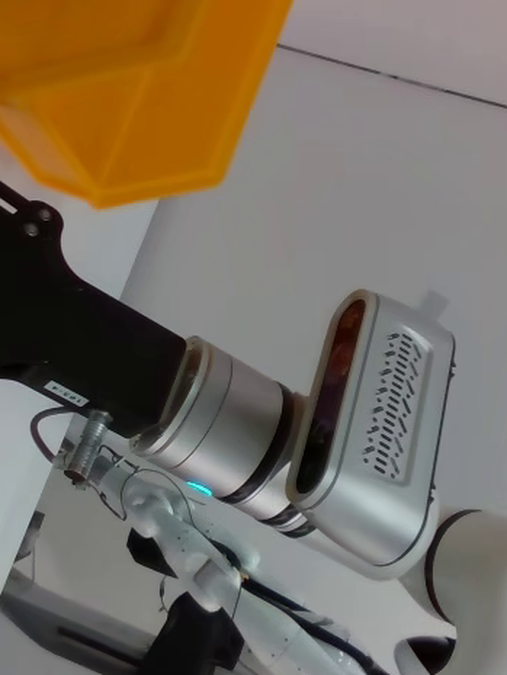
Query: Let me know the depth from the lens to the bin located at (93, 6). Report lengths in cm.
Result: Around 35.6 cm.
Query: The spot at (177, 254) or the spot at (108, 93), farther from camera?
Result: The spot at (177, 254).
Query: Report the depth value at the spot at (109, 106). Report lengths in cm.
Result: Around 48.1 cm.
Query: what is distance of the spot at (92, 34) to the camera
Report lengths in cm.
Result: Around 35.3 cm.
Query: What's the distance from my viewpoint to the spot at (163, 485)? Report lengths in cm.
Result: Around 203.9 cm.
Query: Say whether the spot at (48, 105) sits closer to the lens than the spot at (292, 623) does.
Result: Yes.
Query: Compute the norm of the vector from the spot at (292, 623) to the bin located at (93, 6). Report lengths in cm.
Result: Around 162.9 cm.
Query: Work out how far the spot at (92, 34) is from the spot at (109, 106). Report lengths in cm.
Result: Around 12.9 cm.
